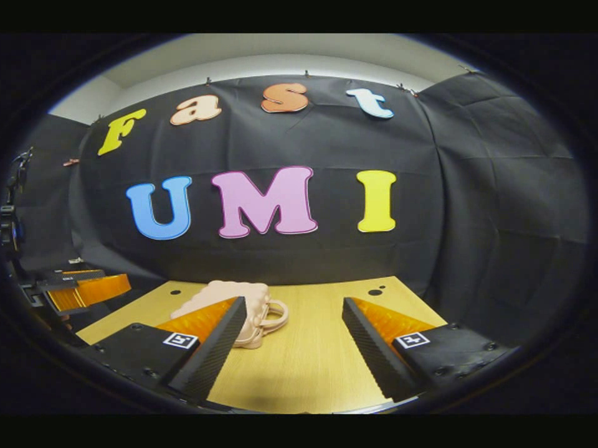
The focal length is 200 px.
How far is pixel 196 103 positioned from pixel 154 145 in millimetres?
291

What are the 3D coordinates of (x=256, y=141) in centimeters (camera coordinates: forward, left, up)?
(68.5, 15.8, 36.1)

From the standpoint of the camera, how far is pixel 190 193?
0.69 meters

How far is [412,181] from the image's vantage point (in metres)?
0.77

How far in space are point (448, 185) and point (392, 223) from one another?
407 millimetres

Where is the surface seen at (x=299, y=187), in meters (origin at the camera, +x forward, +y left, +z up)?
(0.723, -0.004, 0.154)

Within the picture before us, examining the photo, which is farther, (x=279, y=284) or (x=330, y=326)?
(x=279, y=284)

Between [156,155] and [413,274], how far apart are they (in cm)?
138.7

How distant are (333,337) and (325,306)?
18.0 cm

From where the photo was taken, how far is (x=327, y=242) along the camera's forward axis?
77.0 centimetres

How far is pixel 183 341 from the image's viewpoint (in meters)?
0.07

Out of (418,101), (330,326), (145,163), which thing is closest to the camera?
(330,326)

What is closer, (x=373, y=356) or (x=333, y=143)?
(x=373, y=356)

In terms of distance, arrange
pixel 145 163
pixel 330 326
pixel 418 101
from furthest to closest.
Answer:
1. pixel 418 101
2. pixel 145 163
3. pixel 330 326

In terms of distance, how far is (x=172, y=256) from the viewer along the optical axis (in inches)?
28.39

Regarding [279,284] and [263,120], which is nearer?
[263,120]

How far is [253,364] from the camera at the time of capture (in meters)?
0.36

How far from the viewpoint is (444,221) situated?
2.621ft

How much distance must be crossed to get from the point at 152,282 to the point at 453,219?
149.3cm

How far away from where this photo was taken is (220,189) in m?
0.70

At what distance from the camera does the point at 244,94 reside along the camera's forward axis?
0.66m

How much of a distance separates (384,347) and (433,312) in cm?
67.1

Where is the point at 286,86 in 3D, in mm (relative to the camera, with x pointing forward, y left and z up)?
(673, 45, 693)
